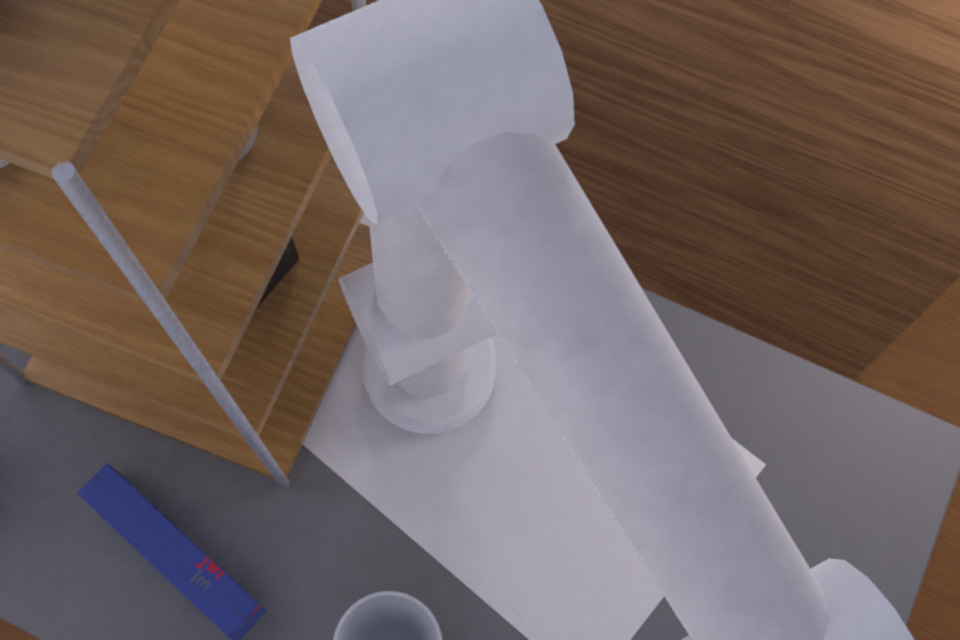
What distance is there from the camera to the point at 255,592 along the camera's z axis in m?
1.03

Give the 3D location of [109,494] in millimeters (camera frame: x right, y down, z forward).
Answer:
(-325, 153, 1019)

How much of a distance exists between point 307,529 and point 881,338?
1.02m

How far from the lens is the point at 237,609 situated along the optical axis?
985 millimetres

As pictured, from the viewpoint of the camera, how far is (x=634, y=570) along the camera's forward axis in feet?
3.42

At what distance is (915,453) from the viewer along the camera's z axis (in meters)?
1.08

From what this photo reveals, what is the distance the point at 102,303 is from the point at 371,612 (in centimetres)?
34.9

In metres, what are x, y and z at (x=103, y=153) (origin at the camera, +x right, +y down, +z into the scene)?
(-0.215, -0.095, 0.663)

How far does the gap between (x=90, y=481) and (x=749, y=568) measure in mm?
653

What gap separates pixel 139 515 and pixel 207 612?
0.346ft

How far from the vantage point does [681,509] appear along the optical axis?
567mm

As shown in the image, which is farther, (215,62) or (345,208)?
(345,208)

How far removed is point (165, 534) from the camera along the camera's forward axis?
100.7 centimetres

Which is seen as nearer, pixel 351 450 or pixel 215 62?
pixel 215 62

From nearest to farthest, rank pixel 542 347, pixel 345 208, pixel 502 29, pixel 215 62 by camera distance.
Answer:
pixel 502 29 < pixel 542 347 < pixel 215 62 < pixel 345 208

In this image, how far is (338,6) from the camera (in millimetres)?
1585

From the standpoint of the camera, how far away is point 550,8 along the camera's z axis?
1368 millimetres

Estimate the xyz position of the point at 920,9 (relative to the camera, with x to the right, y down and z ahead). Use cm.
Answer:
(41.7, -29.4, 110.1)

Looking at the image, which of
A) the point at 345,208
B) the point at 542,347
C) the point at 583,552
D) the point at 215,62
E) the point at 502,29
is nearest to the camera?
the point at 502,29

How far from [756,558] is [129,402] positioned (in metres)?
0.69

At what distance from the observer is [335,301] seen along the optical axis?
1.12m

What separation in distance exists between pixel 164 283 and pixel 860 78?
85.6 centimetres

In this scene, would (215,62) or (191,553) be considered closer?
(215,62)
